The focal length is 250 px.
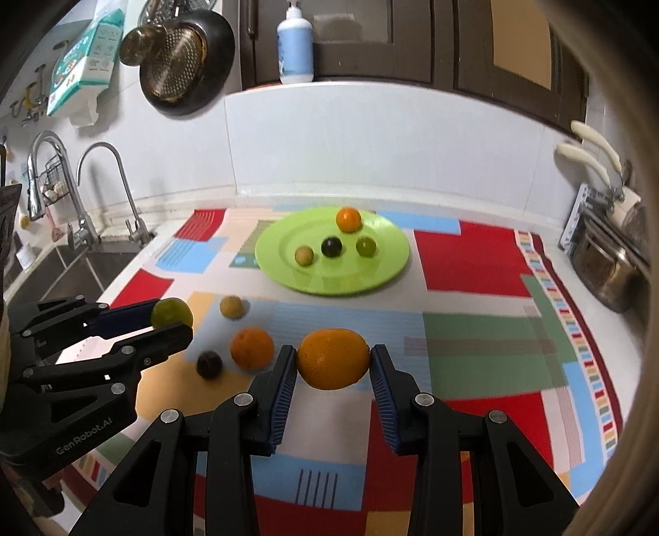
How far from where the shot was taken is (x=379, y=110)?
0.333m

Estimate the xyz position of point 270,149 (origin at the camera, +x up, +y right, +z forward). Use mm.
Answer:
(239, -112, 399)

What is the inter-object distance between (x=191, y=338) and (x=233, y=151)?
0.401 meters

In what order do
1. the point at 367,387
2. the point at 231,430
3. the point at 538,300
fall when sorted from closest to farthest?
the point at 231,430
the point at 367,387
the point at 538,300

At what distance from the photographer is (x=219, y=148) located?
0.399m

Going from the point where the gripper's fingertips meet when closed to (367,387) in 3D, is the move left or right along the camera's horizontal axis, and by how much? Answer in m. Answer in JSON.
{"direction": "right", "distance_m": 0.030}

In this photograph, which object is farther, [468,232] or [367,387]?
[468,232]

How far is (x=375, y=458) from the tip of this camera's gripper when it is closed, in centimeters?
10.9

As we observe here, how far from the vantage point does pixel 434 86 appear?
0.332 m

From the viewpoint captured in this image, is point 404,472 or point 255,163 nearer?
point 404,472

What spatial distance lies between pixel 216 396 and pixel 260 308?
11.6 centimetres

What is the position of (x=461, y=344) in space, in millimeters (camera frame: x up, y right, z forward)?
(-65, 138, 242)

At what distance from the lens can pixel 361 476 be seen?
15.1 centimetres

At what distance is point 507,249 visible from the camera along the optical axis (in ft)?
1.224

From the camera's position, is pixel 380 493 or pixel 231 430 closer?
pixel 231 430

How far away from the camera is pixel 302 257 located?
0.327m

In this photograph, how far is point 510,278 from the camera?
323mm

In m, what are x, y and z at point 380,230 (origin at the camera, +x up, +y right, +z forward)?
(0.083, 0.074, 0.389)

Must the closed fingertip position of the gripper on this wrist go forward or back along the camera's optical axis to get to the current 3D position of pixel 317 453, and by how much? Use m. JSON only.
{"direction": "forward", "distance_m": 0.037}

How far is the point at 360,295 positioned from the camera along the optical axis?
0.300m

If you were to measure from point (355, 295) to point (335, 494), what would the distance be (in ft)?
0.706

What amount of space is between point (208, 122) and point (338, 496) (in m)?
0.563

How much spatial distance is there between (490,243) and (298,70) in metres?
0.443

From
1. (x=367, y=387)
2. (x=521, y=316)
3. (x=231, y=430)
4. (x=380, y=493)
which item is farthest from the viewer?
(x=521, y=316)

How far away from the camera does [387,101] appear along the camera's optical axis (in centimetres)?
32.0

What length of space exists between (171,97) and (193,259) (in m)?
0.310

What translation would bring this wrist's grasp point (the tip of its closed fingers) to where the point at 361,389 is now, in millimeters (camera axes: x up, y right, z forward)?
(-57, 24, 81)
